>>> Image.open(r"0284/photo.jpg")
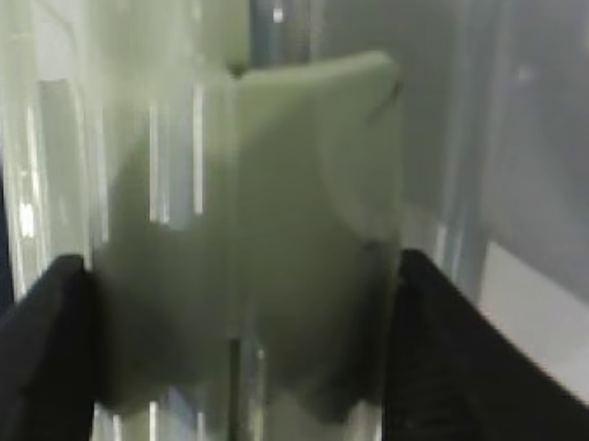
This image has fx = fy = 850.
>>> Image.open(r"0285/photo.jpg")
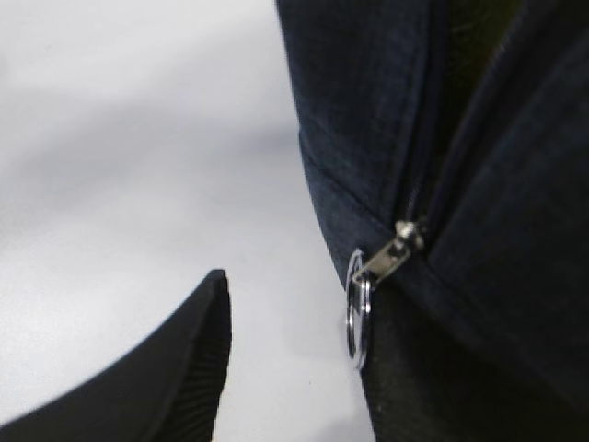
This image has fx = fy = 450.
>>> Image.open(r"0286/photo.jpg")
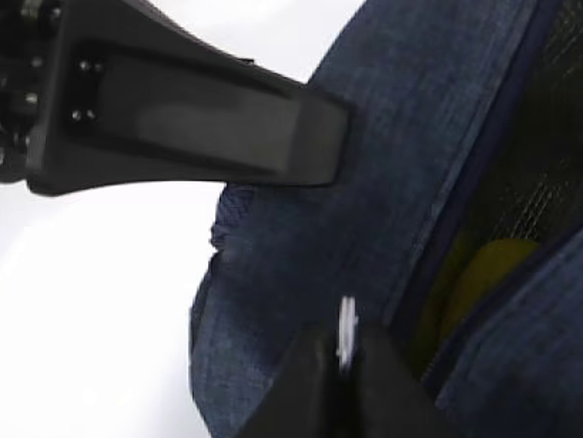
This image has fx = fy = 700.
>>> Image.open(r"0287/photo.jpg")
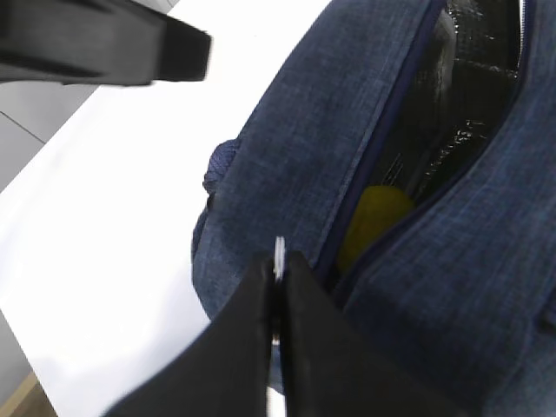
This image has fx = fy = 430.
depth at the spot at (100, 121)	71.7 centimeters
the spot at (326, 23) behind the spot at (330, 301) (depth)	10.1 centimeters
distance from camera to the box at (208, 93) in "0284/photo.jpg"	8.3 centimeters
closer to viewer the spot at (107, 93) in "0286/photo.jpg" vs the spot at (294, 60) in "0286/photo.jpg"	The spot at (107, 93) in "0286/photo.jpg"
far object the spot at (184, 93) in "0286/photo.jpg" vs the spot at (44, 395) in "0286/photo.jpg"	The spot at (44, 395) in "0286/photo.jpg"
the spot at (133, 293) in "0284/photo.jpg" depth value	10.4 centimeters
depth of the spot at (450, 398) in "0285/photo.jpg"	6.5 centimeters
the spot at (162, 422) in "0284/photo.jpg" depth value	10.7 centimeters
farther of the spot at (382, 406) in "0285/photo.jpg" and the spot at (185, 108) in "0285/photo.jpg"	The spot at (185, 108) in "0285/photo.jpg"
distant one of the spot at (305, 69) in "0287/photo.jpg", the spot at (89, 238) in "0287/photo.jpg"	The spot at (89, 238) in "0287/photo.jpg"
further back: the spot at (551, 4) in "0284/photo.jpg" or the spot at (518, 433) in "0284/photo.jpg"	The spot at (551, 4) in "0284/photo.jpg"
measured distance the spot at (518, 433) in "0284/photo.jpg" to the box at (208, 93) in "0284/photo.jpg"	4.2 centimeters
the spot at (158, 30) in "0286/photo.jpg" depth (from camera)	16.9 centimeters
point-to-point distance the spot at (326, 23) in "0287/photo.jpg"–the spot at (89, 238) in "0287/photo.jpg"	47.2 centimeters
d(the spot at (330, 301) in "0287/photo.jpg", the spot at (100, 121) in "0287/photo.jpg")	71.3 centimeters
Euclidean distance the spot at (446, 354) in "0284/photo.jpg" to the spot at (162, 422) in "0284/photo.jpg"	3.7 centimeters
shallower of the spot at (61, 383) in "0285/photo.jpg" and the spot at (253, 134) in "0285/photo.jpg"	The spot at (61, 383) in "0285/photo.jpg"
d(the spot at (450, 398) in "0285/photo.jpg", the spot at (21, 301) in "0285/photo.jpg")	20.0 centimeters
